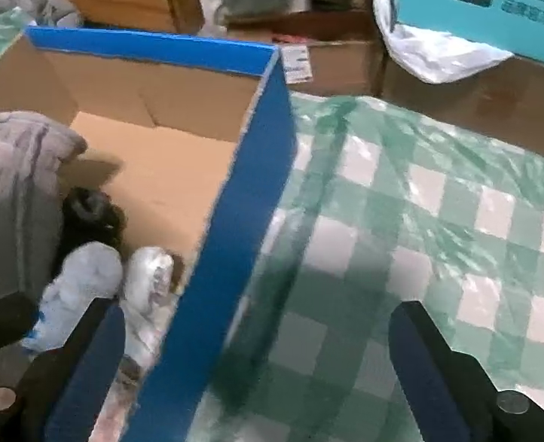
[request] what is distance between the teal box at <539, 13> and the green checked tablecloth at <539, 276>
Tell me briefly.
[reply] Just about 0.293 metres.
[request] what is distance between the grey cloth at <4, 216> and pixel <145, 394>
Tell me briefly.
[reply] Just about 0.165 metres.
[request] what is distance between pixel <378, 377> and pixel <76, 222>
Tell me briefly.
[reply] Just about 0.228 metres.
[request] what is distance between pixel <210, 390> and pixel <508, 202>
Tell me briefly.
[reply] Just about 0.252 metres.
